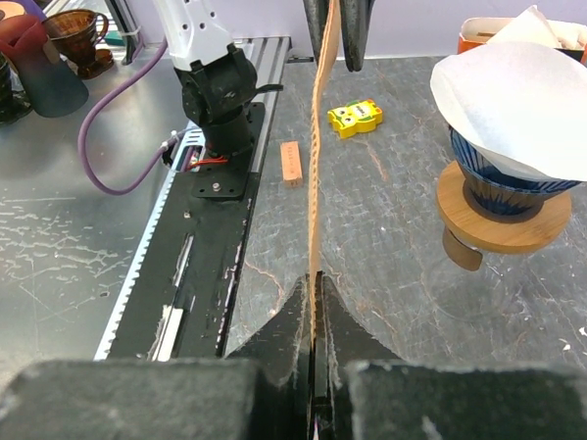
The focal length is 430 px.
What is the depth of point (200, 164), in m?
0.576
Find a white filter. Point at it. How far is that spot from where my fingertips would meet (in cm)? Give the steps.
Where the fingertips would meet: at (314, 284), depth: about 15.0 cm
White filter: at (533, 109), depth: about 24.3 cm
Ahead = object depth - fingertip depth = 24.3 - 15.0 = 9.3 cm
Right of the fingertips: about 12.5 cm
Down from the fingertips: about -9.0 cm
Total distance = sqrt(ahead^2 + right^2 + down^2) = sqrt(9.3^2 + 12.5^2 + (-9.0)^2) = 18.0 cm
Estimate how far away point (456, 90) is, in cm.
26.9
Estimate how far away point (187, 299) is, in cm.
46.5
